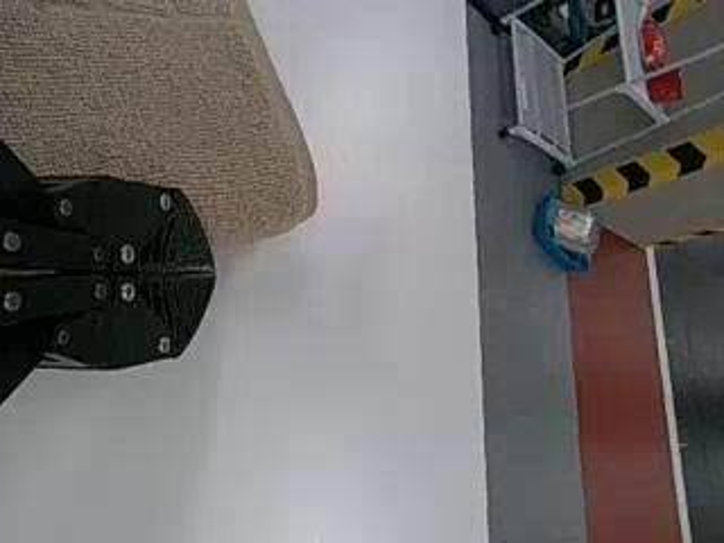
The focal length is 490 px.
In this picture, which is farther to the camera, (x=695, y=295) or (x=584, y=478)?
(x=695, y=295)

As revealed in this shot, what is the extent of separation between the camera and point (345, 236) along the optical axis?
11.32 inches

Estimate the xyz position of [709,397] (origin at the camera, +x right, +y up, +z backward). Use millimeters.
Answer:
(2008, -726, -2751)

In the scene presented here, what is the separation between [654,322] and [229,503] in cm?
275.1

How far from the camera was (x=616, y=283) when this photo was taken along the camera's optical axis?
2272 mm

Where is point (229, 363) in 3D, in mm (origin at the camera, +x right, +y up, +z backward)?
(-61, -42, -230)

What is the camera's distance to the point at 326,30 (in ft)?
1.026

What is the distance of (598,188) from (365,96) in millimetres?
1995

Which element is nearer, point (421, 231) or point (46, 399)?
point (46, 399)

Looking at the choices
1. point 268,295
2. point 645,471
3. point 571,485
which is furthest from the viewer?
point 645,471

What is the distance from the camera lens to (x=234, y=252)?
0.798ft

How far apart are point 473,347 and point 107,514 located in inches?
9.17

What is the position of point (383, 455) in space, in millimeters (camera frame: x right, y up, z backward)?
(12, -102, -273)

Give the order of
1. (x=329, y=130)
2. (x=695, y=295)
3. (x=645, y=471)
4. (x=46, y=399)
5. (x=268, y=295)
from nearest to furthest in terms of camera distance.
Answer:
(x=46, y=399) → (x=268, y=295) → (x=329, y=130) → (x=645, y=471) → (x=695, y=295)

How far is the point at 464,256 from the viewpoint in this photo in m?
0.351

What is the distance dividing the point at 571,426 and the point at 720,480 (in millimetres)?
1531

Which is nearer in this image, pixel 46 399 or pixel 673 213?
pixel 46 399

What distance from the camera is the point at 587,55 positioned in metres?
2.157

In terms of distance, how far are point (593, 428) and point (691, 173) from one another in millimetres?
1046

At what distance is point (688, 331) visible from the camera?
2.755 m

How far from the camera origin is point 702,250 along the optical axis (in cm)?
322.9

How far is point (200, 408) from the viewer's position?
0.217m

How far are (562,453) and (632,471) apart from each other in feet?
1.790
